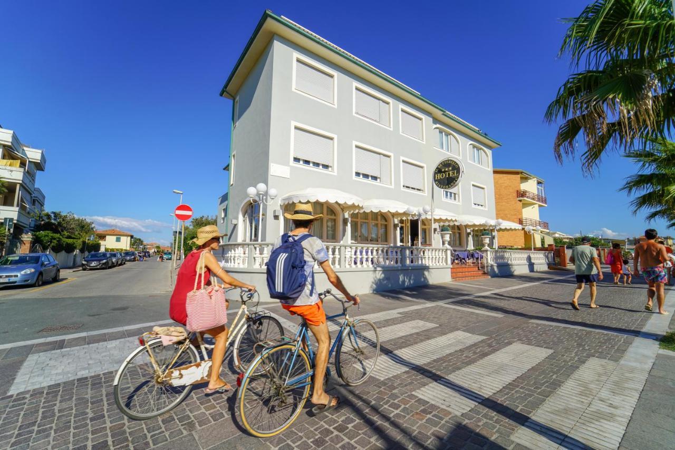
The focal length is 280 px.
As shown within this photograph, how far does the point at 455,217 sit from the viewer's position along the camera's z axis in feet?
53.7

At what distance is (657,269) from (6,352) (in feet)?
41.8

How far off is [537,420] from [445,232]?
11464 mm

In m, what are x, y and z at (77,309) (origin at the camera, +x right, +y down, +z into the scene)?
(-7.06, 2.28, 7.59)

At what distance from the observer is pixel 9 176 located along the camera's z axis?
2570 centimetres

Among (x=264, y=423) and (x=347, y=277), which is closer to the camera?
(x=264, y=423)

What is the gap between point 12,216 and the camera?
2372 centimetres

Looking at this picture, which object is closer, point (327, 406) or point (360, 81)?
point (327, 406)

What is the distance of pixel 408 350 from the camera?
4.43m

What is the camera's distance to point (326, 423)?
8.45 feet

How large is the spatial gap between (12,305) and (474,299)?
1397cm

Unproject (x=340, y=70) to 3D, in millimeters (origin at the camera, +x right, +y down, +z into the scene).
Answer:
(143, -7618, 13805)

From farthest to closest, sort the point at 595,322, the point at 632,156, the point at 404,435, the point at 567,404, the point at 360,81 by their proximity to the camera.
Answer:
1. the point at 360,81
2. the point at 632,156
3. the point at 595,322
4. the point at 567,404
5. the point at 404,435

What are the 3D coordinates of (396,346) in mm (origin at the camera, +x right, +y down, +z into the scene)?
(962, 1998, 4574)

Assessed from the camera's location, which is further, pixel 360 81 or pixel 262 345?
pixel 360 81

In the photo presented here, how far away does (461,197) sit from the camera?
19984 millimetres

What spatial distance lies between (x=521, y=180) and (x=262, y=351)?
1575 inches

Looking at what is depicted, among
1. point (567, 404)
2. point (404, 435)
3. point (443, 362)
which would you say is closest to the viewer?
point (404, 435)

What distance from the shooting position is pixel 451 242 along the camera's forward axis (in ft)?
65.3

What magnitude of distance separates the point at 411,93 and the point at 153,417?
1783 cm

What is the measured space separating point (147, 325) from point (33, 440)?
3.85m

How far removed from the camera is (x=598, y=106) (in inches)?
198

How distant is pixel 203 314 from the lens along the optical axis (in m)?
2.64
